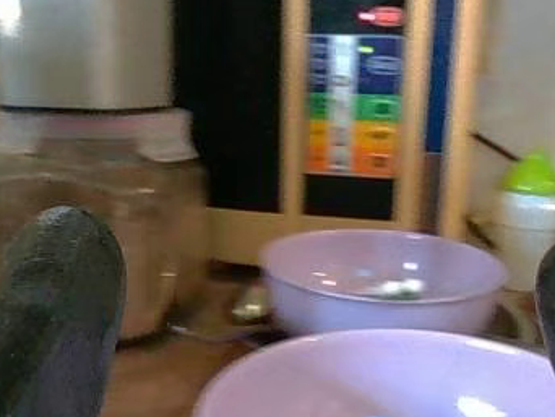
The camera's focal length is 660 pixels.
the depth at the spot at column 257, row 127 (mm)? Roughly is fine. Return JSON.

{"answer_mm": 487}

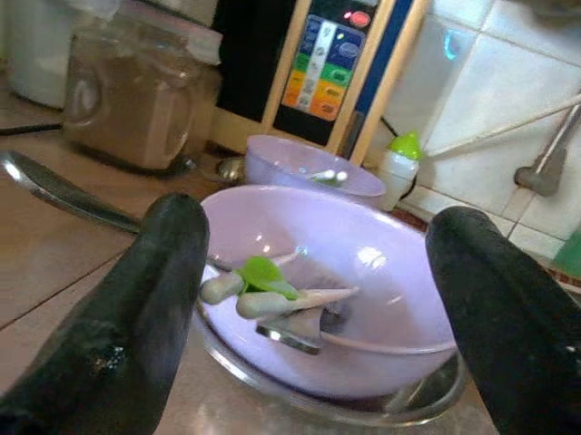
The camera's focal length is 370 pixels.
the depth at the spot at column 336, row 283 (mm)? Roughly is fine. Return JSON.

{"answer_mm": 237}

